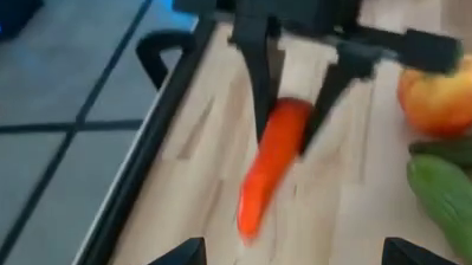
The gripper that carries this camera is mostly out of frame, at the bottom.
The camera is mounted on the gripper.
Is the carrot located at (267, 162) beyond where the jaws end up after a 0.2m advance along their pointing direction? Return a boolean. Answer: false
